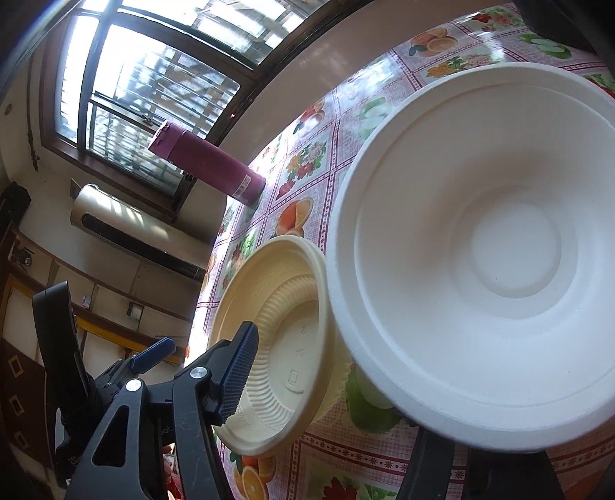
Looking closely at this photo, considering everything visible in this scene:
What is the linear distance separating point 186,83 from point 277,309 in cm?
143.5

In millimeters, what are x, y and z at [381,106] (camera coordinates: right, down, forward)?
(78, -183, 221)

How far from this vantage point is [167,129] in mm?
279

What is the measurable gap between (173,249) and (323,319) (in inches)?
73.51

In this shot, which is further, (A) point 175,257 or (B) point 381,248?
(A) point 175,257

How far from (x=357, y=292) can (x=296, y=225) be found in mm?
172

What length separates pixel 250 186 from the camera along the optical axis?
0.384 m

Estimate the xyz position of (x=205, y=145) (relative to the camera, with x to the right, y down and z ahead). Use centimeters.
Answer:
(-17.8, -19.7, 32.7)

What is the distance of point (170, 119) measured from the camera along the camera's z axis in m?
1.094

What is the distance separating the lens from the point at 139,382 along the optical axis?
0.243ft

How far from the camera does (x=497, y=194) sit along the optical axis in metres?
0.094

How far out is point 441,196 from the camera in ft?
0.350

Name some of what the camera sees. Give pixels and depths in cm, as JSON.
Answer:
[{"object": "tilted white pulp bowl", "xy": [500, 250], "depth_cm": 8.8}]

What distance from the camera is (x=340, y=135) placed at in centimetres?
26.1

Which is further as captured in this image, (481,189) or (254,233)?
(254,233)

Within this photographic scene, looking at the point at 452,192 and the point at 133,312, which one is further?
the point at 133,312

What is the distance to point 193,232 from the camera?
1.900 metres

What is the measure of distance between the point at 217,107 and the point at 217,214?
0.835 m
